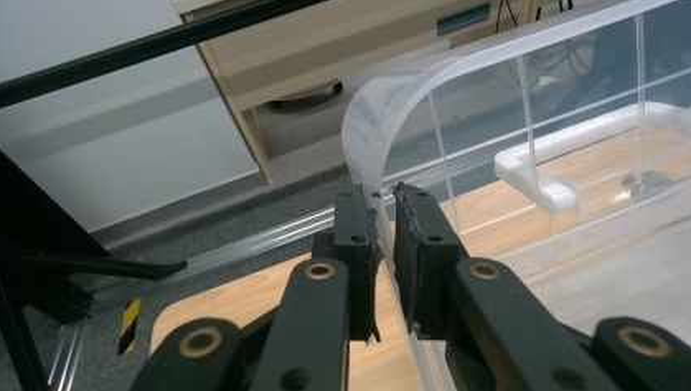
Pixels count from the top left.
Q1. What's nearer the camera in this picture, the point at [553, 353] or the point at [155, 136]?
A1. the point at [553, 353]

Q2. please estimate depth for the point at [136, 76]
[cm]
A2. approx. 107.8 cm

Q3. How far into the scene is the point at [23, 94], counting from the camera? [cm]
A3. approx. 74.4 cm

Q4. camera to the point at [45, 183] distance pls
[cm]
A4. approx. 119.3 cm

Q5. Camera-to-point at [170, 132] range? [cm]
A5. approx. 121.2 cm

